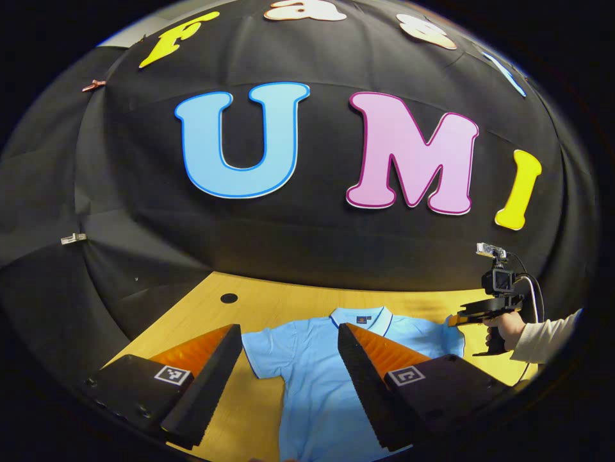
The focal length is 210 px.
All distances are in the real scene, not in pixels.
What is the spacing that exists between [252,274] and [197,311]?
0.23 meters

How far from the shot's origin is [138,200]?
1.627 feet

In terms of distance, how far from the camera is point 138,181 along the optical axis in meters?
0.47

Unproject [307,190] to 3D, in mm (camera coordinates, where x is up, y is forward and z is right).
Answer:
(102, 451, 0)

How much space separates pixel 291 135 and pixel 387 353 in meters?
0.44

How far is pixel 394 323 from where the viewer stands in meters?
0.46

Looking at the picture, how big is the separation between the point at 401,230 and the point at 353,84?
0.41m

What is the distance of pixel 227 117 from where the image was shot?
383 millimetres

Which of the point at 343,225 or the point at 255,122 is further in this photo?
the point at 343,225

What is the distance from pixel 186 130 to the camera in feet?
1.29

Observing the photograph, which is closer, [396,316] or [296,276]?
[396,316]

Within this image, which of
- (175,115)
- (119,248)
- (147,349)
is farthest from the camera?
(119,248)

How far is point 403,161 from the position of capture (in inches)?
15.62

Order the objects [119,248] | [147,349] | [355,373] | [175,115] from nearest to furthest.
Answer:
1. [355,373]
2. [147,349]
3. [175,115]
4. [119,248]

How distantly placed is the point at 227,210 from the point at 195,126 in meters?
0.27

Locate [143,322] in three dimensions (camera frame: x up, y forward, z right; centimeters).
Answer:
(-39.5, 52.8, -62.0)

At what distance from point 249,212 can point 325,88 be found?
1.250 ft

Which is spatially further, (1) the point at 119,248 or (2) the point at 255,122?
(1) the point at 119,248

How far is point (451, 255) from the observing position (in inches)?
19.35

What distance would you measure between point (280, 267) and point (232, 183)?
0.31 meters

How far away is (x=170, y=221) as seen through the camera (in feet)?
1.74

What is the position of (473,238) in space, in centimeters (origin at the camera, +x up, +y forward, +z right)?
(-2.0, 45.3, 48.2)

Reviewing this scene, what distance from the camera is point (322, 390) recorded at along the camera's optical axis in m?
0.27
